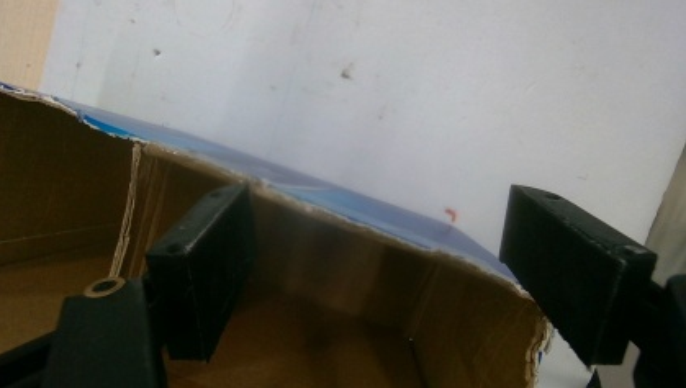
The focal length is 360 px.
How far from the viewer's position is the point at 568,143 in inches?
10.43

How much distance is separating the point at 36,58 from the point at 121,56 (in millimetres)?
81

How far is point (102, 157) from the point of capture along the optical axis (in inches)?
9.14

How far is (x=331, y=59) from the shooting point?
27.5 centimetres

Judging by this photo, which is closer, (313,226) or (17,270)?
(17,270)

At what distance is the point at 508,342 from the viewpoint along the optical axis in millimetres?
140

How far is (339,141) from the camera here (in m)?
0.278

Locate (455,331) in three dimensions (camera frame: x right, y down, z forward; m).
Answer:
(0.062, 0.076, 0.195)

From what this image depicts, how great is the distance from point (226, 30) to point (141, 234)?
0.683 ft

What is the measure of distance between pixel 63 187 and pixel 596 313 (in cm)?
26.1

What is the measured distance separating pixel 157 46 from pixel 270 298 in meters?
0.222

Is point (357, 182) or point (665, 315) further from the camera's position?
point (357, 182)

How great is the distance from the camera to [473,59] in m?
0.267

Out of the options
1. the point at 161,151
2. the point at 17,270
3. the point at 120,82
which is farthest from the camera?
the point at 120,82

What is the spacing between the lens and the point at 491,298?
16.5cm

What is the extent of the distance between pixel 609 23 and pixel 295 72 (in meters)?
0.236

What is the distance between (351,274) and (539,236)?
20.3cm

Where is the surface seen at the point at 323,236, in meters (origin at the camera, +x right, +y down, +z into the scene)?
(-0.015, 0.033, 0.279)

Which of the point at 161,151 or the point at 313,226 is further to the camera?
the point at 313,226

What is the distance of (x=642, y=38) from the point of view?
0.842 ft

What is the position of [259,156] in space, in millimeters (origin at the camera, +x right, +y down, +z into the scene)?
(-67, -30, 284)

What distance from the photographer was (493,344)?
151 mm

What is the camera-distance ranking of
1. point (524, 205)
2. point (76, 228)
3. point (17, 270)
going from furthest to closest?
1. point (76, 228)
2. point (17, 270)
3. point (524, 205)
